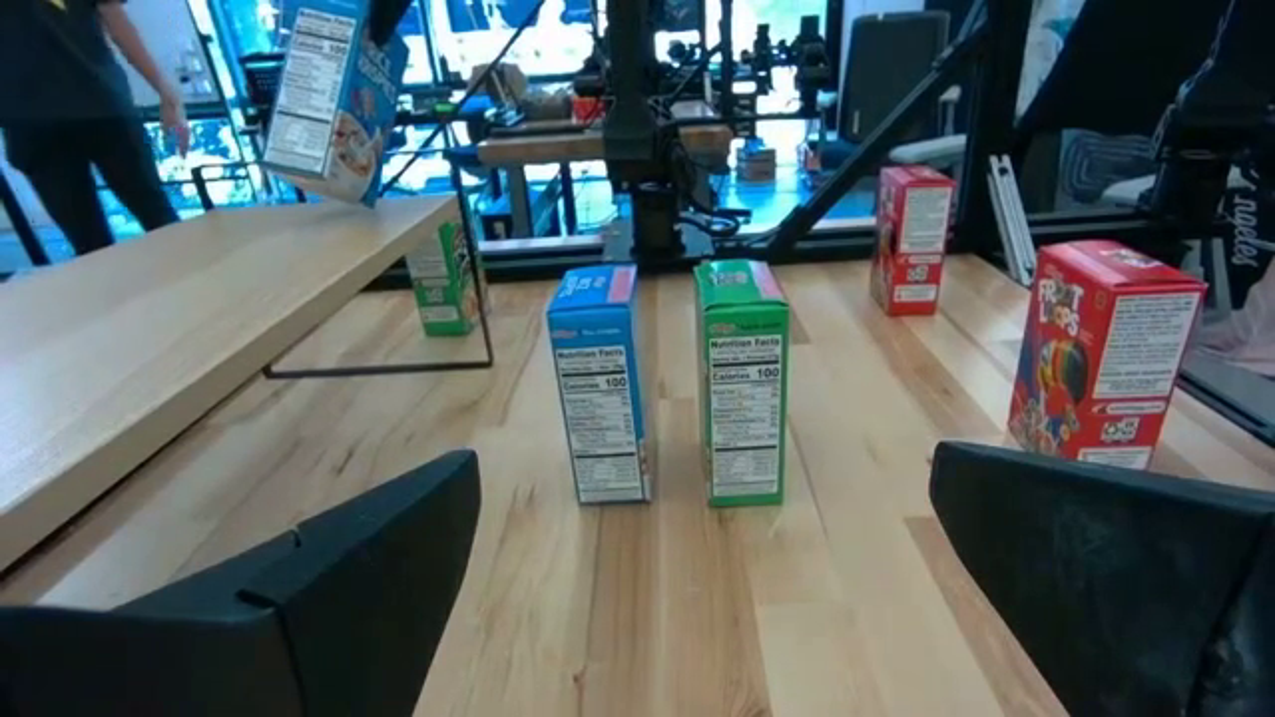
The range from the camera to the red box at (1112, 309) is 31.9 centimetres.
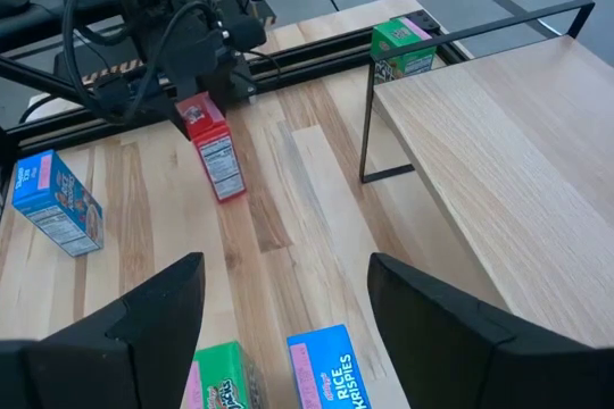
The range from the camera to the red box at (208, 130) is 40.6 centimetres.
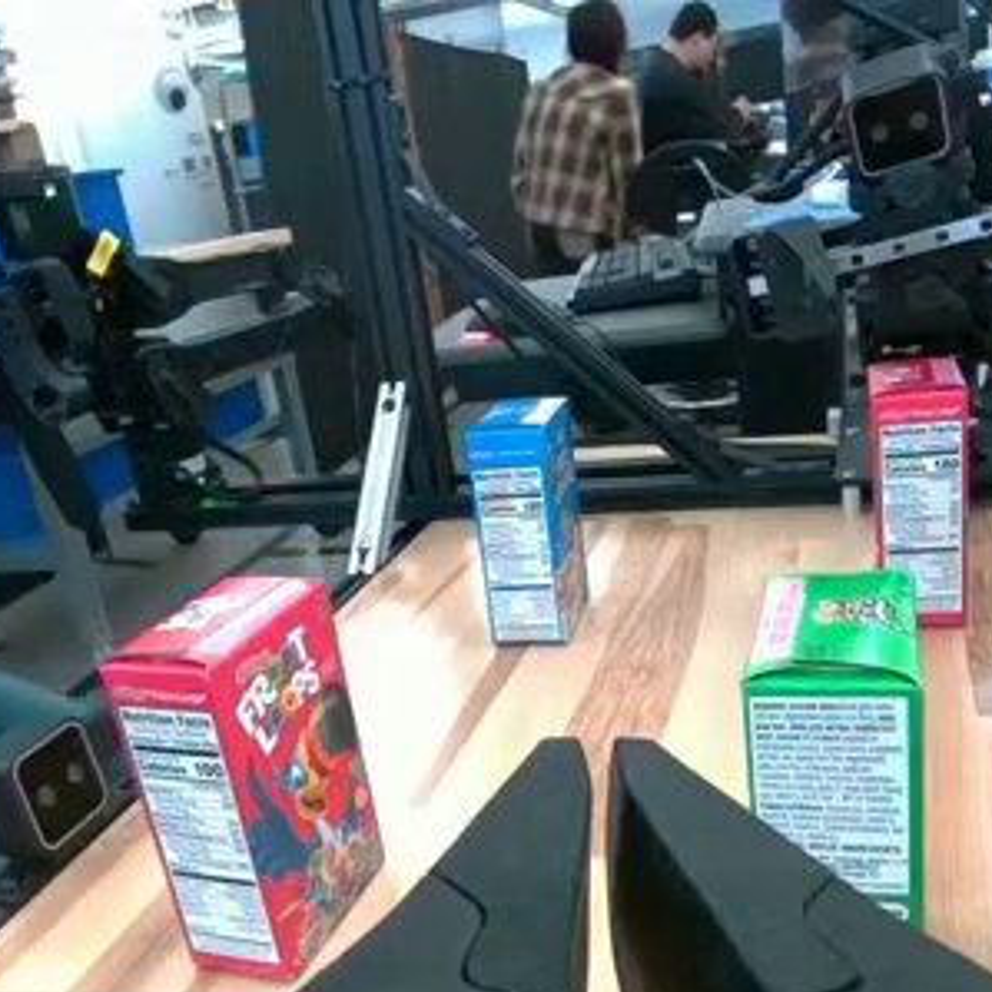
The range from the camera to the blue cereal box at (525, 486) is 55.2 centimetres.
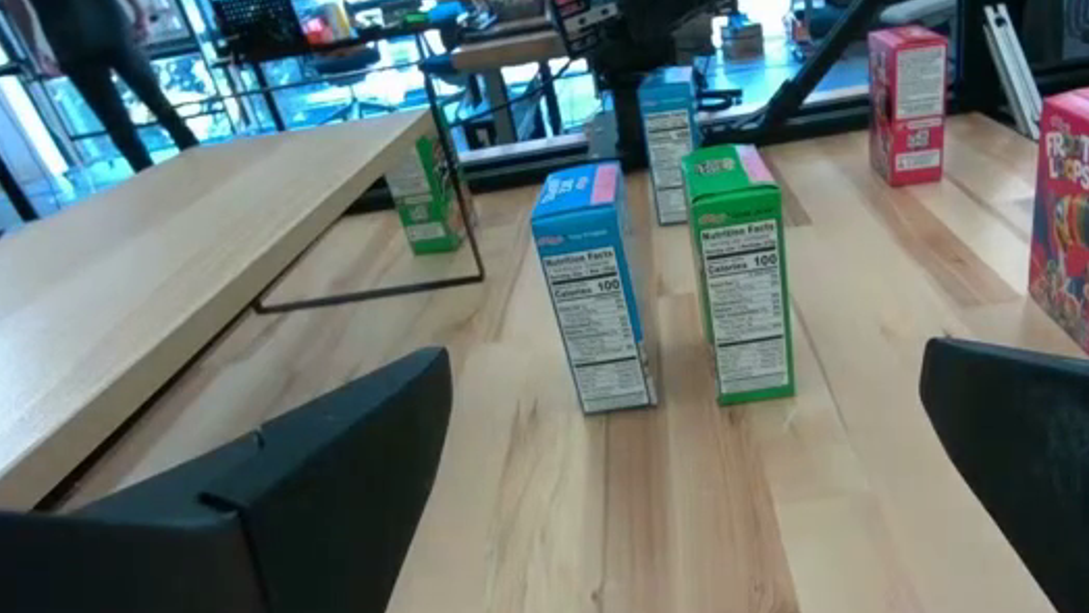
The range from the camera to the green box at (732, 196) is 32.5 centimetres.
